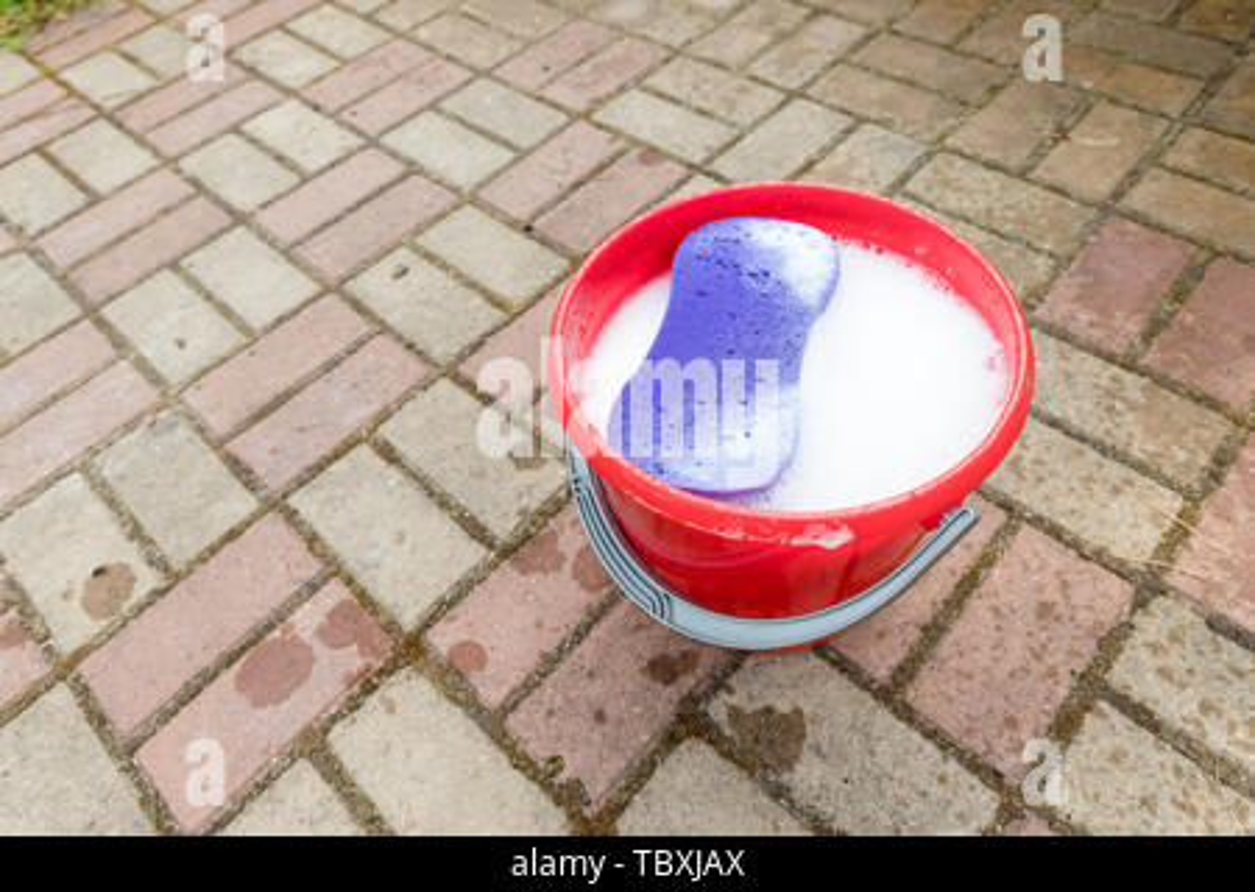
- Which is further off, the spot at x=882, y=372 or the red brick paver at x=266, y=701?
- the red brick paver at x=266, y=701
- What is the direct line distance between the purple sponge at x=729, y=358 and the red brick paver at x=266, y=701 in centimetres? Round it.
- 43 cm
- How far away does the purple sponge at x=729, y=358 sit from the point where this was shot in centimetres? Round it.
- 57 cm
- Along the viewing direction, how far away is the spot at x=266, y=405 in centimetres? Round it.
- 92 cm
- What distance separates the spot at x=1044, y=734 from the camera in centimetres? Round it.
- 70 cm
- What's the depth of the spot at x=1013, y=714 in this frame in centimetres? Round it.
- 71 cm
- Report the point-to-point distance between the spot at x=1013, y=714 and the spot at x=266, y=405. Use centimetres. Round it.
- 65 cm
